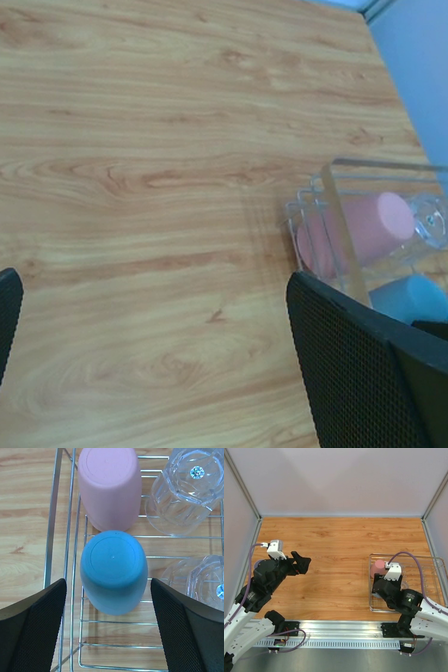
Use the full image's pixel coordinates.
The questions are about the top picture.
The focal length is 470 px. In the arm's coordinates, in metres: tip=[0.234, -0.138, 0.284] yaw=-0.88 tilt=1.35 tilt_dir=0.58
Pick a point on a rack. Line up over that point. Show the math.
Rack: pixel (329, 184)
Spot straight below the gripper: (10, 380)
Error right in the image ≈ 0.274 m
Error up in the image ≈ 0.195 m
Image right, in the arm's axes = (cos(yaw), sin(yaw)) = (cos(-0.88), sin(-0.88)) = (0.637, -0.771)
Image up, in the arm's axes = (-sin(yaw), cos(yaw)) = (0.771, 0.637)
Move = error right × image right + error up × image up = 0.274 × (0.637, -0.771) + 0.195 × (0.771, 0.637) = (0.325, -0.087) m
Goal = tip + move = (0.234, -0.138) + (0.325, -0.087) = (0.559, -0.225) m
Length of the move = √(0.325² + (-0.087)²) = 0.336 m
Already lined up (within 0.02 m)? 0.336 ≥ 0.02, so no
